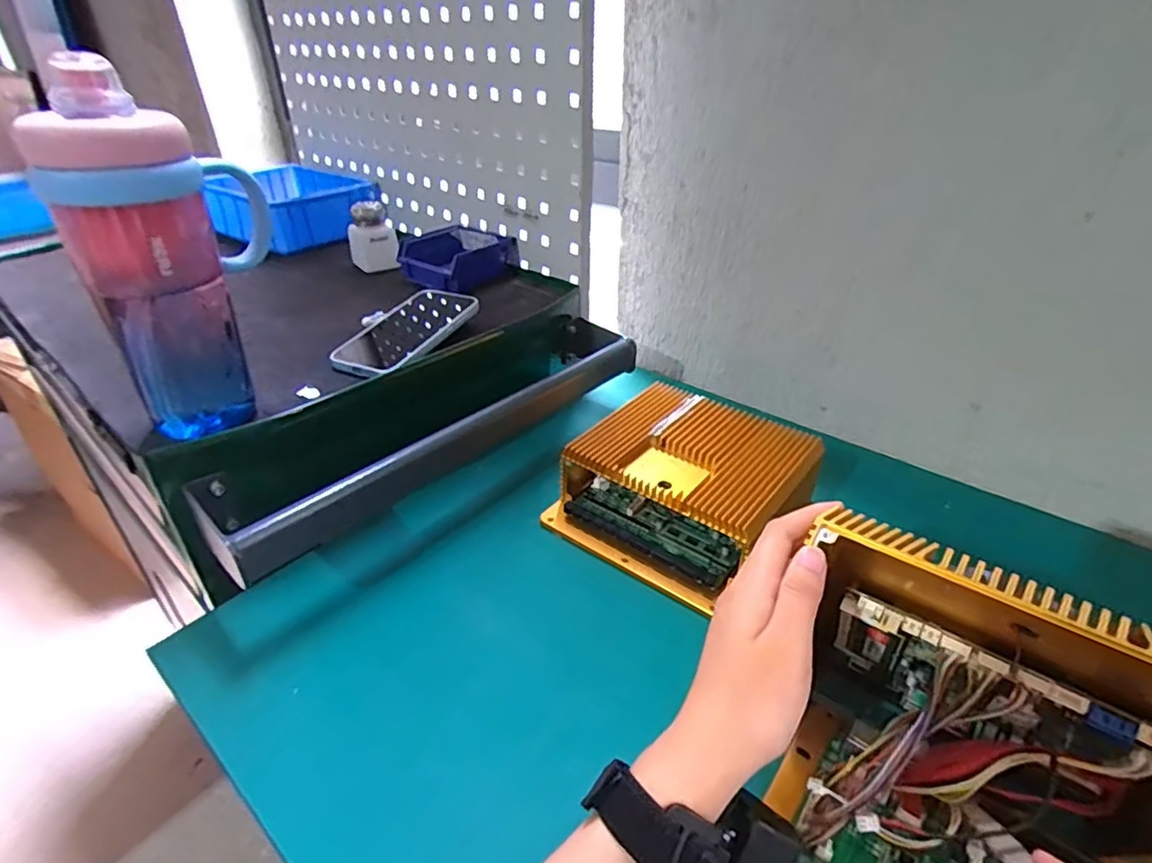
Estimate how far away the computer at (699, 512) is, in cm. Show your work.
Opposite edges: (568, 443), (753, 545)
Actual size ≈ 19.2 cm
Size in pixels = sqrt((753 - 568)^2 + (545 - 443)^2) = 211 px
Focal length ≈ 600 px
Depth = focal length * actual size / size in pixels = 600 * 19.2 / 211 = 54.6 cm
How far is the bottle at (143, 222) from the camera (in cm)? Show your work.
Opposite edges: (60, 50), (252, 420)
Actual size ≈ 29.1 cm
Size in pixels = sqrt((252 - 60)^2 + (420 - 50)^2) = 417 px
Depth = focal length * actual size / size in pixels = 600 * 29.1 / 417 = 41.9 cm
